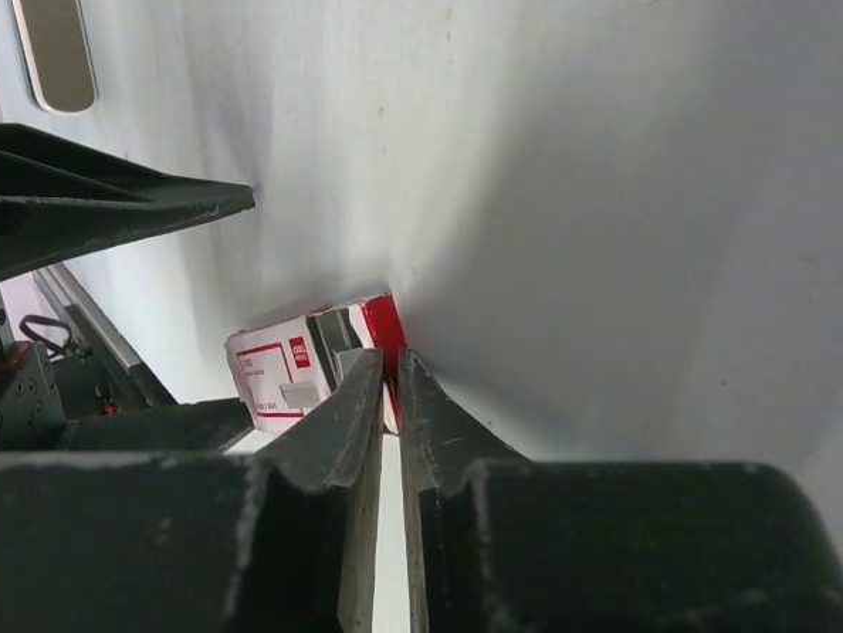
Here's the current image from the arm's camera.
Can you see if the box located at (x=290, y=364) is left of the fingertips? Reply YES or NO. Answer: YES
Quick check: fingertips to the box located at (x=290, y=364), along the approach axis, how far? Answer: 15 millimetres
